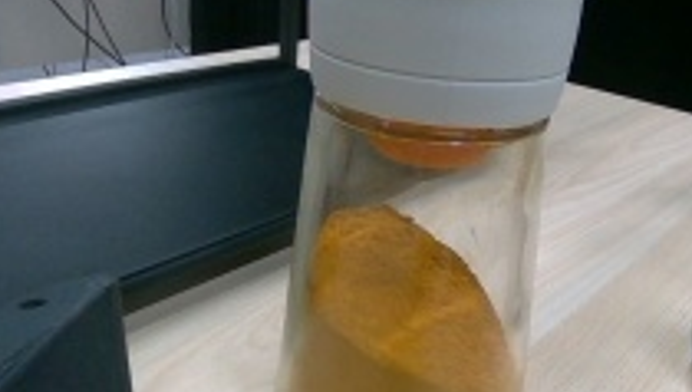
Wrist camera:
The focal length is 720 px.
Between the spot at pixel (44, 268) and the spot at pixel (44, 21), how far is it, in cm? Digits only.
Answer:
153.9
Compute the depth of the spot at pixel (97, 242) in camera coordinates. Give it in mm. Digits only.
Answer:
273
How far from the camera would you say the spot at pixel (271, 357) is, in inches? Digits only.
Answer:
8.6
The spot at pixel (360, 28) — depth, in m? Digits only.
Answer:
0.135
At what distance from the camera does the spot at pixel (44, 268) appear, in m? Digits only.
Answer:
0.253
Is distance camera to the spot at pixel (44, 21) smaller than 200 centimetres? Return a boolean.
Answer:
true
